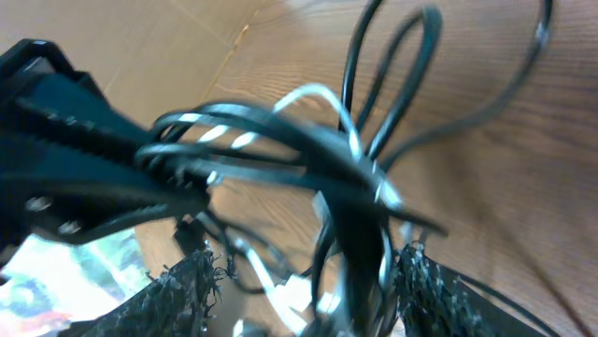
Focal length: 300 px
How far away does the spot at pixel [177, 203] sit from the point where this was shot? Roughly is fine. around 122 mm
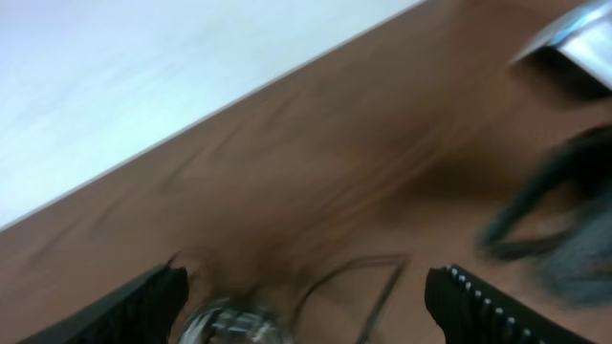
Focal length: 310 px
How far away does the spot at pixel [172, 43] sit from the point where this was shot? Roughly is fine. around 473 mm
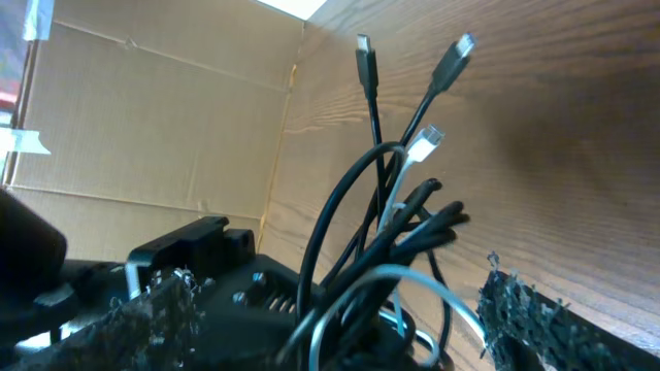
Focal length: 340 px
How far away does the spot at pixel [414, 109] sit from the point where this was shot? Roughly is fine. around 457 mm
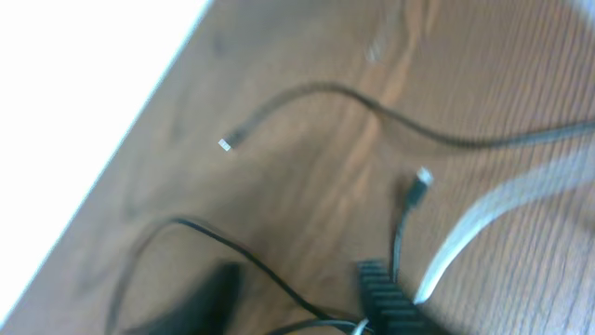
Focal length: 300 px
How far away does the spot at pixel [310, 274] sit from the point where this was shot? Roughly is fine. around 249 mm
